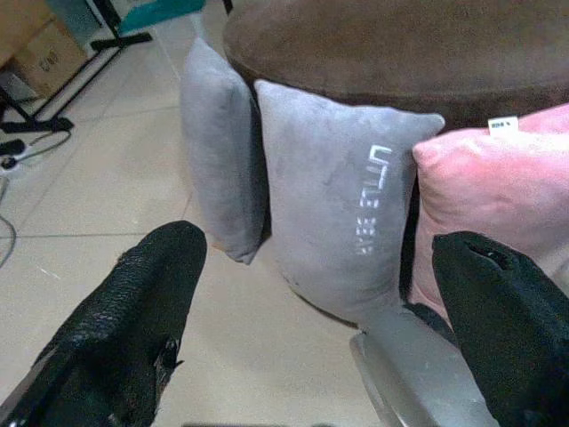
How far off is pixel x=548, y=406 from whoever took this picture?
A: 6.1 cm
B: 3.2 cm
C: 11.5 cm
A
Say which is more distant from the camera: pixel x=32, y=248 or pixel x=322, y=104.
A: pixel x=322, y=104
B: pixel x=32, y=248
B
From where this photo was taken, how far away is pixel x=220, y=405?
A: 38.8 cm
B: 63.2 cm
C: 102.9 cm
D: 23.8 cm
B
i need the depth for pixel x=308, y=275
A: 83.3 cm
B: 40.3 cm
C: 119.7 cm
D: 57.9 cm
D
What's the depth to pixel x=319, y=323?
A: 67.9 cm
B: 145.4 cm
A
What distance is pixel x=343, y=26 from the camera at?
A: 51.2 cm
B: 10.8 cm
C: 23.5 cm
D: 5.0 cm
A
